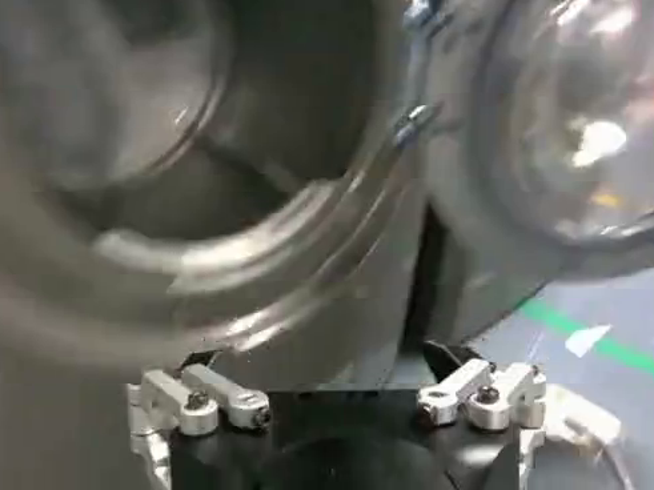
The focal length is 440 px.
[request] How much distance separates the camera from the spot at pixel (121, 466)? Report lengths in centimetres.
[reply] 45.2 centimetres
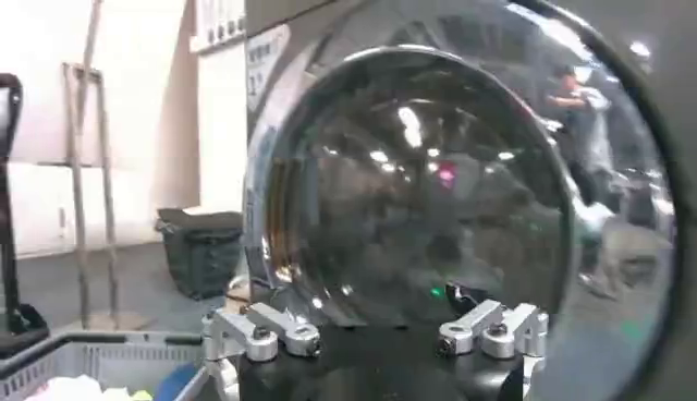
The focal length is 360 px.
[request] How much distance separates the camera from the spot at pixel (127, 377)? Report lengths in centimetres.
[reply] 83.4 centimetres
